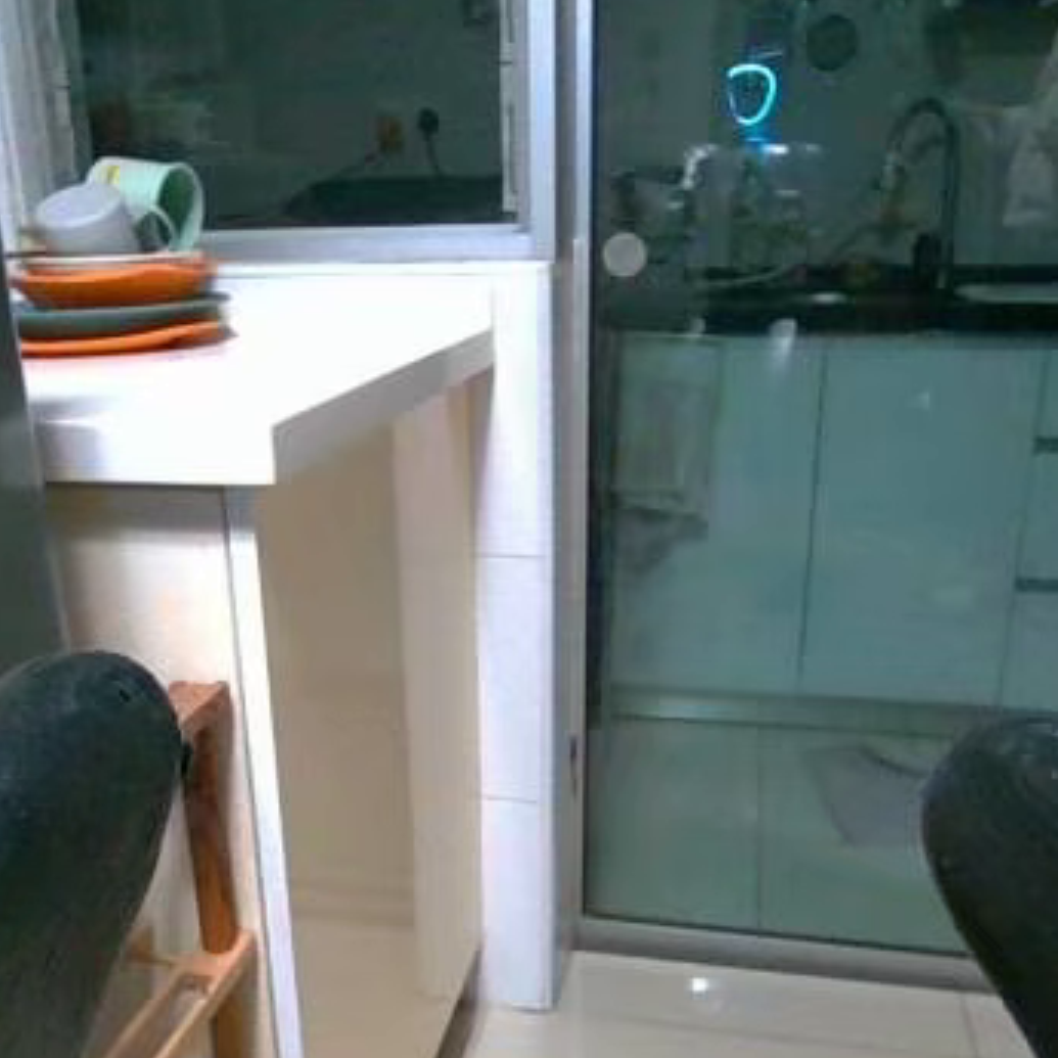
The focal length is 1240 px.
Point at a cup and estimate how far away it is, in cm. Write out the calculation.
Location: (161, 188)
Opposite edges: (132, 218), (180, 162)
Apparent span = sqrt((180 - 132)^2 + (218 - 162)^2) = 74 px
Physical span: about 6.9 cm
Distance from the camera = focal length * physical span / apparent span = 1240 * 6.9 / 74 = 115.6 cm
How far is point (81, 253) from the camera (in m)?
1.069
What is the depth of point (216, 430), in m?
0.688
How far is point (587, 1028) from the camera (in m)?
1.344
